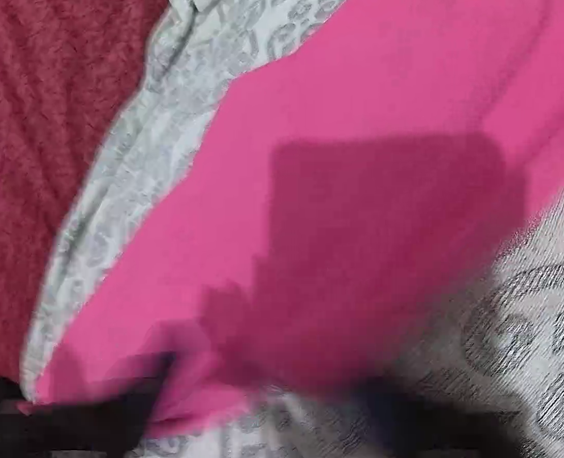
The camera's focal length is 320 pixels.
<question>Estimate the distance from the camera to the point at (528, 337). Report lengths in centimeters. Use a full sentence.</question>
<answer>The point at (528, 337) lies at roughly 7.7 cm from the camera.</answer>
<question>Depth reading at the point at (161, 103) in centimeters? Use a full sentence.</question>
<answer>The distance from the camera to the point at (161, 103) is 32.9 cm.</answer>
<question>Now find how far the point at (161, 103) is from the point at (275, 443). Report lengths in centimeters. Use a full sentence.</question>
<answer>The 3D distance between the point at (275, 443) and the point at (161, 103) comes to 34.8 cm.</answer>
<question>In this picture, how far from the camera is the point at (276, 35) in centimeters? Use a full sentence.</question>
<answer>In this image, the depth of the point at (276, 35) is roughly 23.2 cm.</answer>
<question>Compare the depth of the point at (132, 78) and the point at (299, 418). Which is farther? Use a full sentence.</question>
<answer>Of the point at (132, 78) and the point at (299, 418), the one with the larger depth is the point at (132, 78).</answer>
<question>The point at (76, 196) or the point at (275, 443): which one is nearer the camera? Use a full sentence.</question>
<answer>Looking at the point at (76, 196) and the point at (275, 443), the camera sits closer to the point at (275, 443).</answer>
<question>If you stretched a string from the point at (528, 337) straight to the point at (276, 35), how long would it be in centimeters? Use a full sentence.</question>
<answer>The real-world distance between the point at (528, 337) and the point at (276, 35) is approximately 26.4 cm.</answer>
